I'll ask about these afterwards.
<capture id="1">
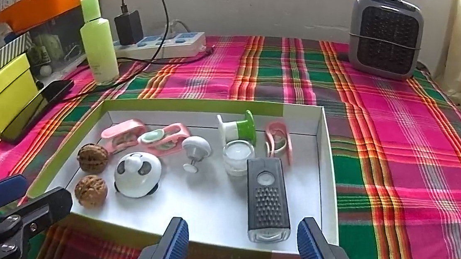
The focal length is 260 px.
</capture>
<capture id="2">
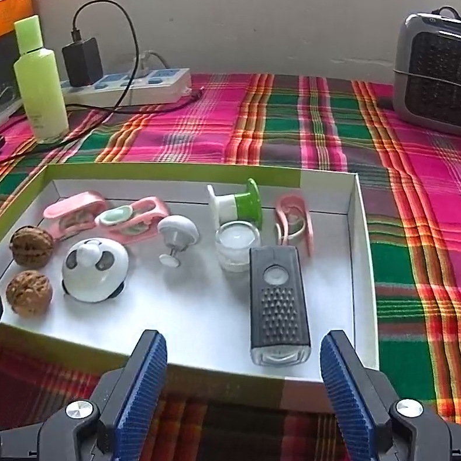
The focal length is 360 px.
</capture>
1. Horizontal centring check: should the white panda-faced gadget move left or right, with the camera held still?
Right.
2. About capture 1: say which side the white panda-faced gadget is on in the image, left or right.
Left.
